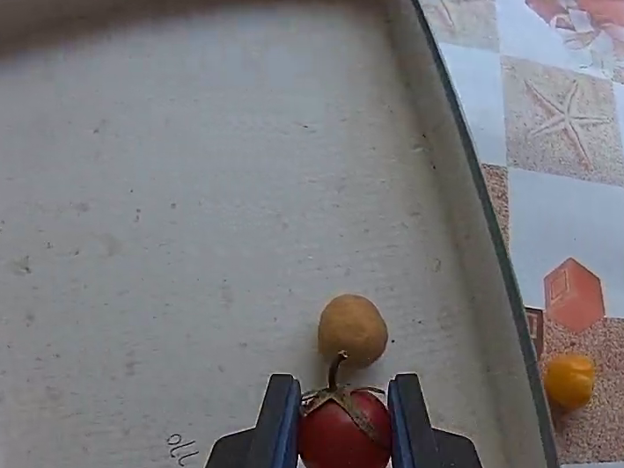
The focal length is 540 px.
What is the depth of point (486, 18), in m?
0.257
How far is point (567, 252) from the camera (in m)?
0.225
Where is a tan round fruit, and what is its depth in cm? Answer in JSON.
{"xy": [351, 329], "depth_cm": 17.7}
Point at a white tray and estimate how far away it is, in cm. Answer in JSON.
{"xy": [165, 194], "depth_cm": 20.5}
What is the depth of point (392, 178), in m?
0.220
